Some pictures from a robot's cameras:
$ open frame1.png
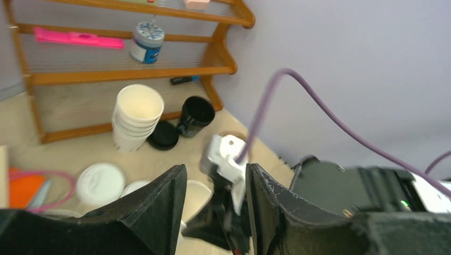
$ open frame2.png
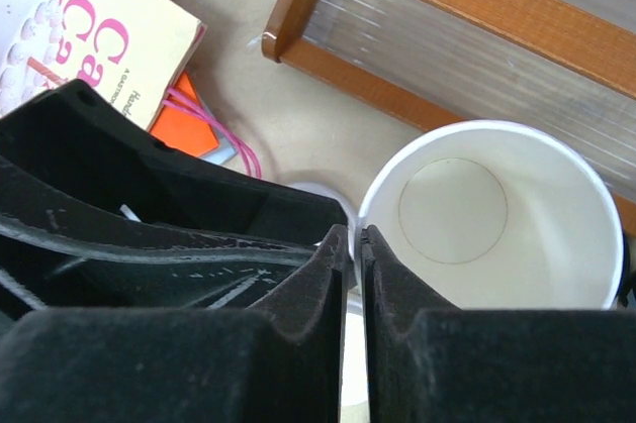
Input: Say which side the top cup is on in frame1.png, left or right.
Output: left
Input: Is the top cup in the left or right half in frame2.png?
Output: right
